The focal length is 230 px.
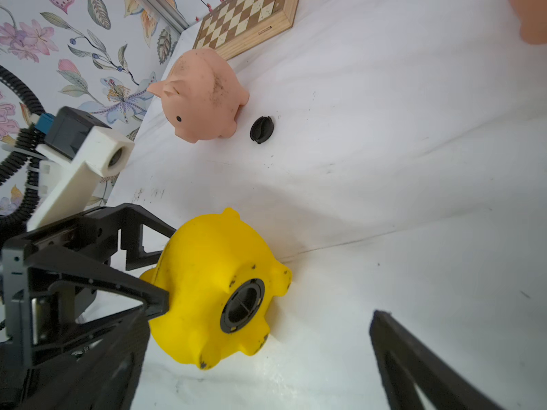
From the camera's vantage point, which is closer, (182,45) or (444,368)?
(444,368)

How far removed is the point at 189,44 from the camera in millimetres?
567

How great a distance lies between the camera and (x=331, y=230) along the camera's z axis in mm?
213

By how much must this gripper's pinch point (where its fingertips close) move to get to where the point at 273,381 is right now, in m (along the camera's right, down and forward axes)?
(0.006, 0.094, 0.107)

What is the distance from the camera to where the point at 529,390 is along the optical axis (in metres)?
0.13

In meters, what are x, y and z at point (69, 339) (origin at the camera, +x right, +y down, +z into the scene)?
(-0.124, 0.076, 0.133)

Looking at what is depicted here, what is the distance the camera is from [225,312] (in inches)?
6.32

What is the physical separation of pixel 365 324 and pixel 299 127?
194 millimetres

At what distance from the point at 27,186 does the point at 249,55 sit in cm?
34.5

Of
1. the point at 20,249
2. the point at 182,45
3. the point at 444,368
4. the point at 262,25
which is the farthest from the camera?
the point at 182,45

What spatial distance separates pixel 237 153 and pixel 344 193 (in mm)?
168

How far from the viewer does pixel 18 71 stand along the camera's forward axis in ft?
1.50

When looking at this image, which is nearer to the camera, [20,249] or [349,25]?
[20,249]

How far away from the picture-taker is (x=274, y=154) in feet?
0.92

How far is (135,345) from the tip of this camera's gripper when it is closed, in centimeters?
4.8

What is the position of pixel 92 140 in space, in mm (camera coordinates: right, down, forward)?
(-125, -42, 148)

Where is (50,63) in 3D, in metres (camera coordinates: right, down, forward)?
(-0.527, -0.312, 0.492)

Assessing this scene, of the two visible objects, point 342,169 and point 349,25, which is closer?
point 342,169

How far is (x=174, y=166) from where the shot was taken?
419mm

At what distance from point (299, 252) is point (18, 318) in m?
0.20

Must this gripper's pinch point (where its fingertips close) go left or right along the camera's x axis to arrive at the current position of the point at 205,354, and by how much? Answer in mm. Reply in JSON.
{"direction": "left", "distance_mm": 38}

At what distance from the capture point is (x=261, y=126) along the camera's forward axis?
299 millimetres

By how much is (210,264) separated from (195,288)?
17 millimetres

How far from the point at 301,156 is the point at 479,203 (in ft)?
0.49

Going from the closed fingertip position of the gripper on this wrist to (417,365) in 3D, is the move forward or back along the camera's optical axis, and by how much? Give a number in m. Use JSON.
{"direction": "back", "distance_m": 0.022}

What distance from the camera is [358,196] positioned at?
0.21 meters

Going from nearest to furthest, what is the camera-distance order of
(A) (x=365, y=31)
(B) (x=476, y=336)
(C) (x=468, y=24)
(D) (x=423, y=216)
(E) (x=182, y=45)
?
(B) (x=476, y=336) → (D) (x=423, y=216) → (C) (x=468, y=24) → (A) (x=365, y=31) → (E) (x=182, y=45)
